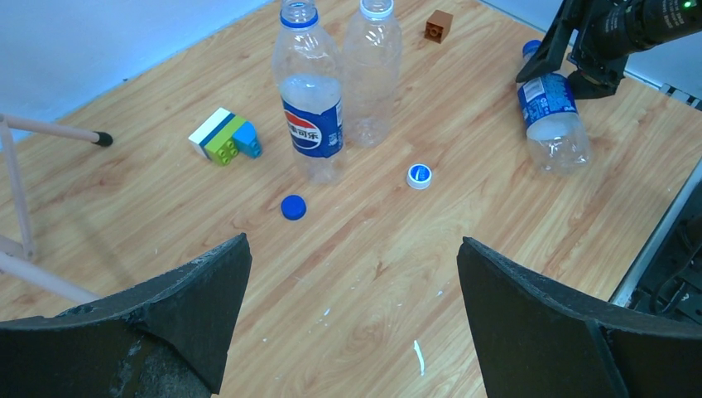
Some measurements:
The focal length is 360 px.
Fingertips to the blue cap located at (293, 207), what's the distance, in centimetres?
29.7 centimetres.
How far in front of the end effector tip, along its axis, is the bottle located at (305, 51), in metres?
0.205 metres.
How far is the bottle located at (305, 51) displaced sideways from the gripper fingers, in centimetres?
Left 4.2 centimetres.
